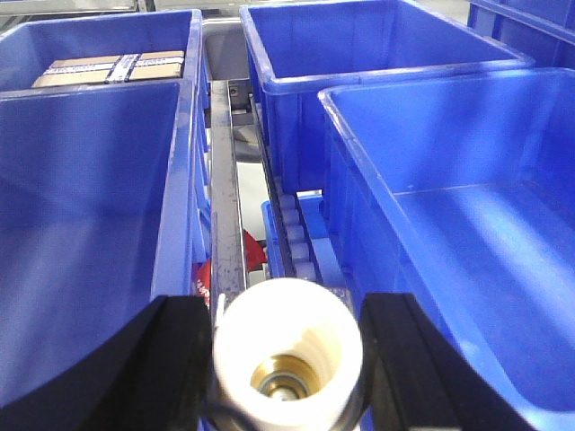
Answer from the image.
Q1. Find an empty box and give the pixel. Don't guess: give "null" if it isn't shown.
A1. 91,180

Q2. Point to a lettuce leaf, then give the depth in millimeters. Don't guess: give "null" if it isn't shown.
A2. null

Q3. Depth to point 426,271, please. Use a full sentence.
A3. By my estimate, point 426,271 is 270 mm from the camera.

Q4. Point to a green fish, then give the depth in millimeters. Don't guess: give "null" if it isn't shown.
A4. null

